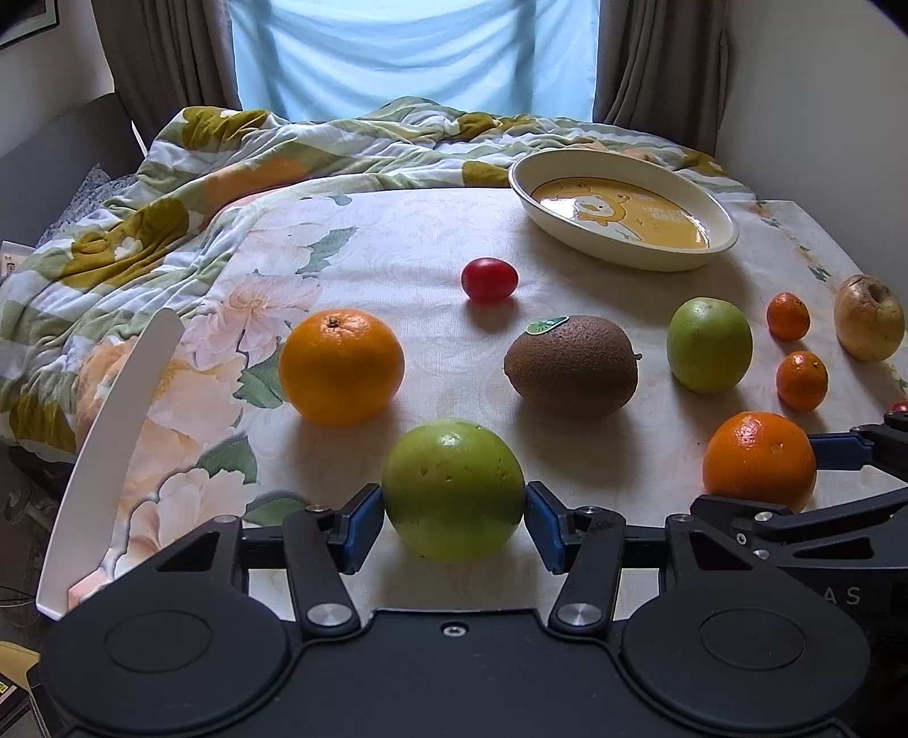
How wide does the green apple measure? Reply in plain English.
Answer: Side to side, the width of the green apple is about 0.046 m.
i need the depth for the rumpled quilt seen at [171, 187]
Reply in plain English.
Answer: In camera coordinates, the rumpled quilt has a depth of 0.746 m.
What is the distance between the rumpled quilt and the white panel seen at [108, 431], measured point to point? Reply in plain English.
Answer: The rumpled quilt and the white panel sit about 0.925 m from each other.
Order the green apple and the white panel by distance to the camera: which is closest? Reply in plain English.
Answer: Measured from the camera, the closer of the green apple and the white panel is the green apple.
